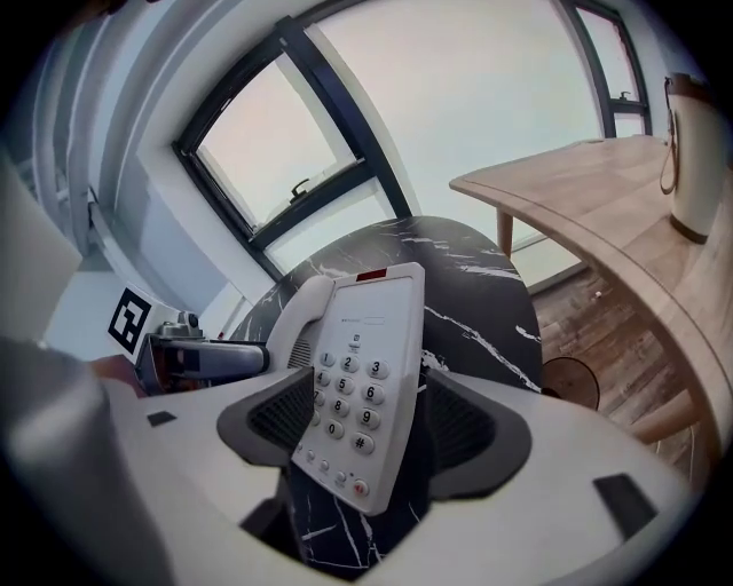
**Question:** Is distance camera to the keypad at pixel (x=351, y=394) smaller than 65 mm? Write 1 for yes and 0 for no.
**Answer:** 0

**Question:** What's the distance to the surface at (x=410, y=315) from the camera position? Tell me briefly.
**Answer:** About 137 mm.

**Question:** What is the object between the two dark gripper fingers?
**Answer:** A white push-button telephone.

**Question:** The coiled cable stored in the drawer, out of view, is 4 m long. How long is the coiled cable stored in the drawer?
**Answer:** The coiled cable in the drawer is 4 m long.

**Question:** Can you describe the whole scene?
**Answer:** A gripper with dark fingers reaches towards a white telephone on a round black table with white marble-like veins. To the right is a light wooden table with a tall cream-coloured bottle on it, above a wood-look floor. Large dark-framed windows fill the background.

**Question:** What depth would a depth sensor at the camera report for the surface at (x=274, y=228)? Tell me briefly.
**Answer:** I'd say 908 mm.

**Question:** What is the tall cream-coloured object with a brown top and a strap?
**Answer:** A tumbler or insulated bottle.

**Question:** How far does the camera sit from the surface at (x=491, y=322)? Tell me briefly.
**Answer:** Maybe 151 mm.

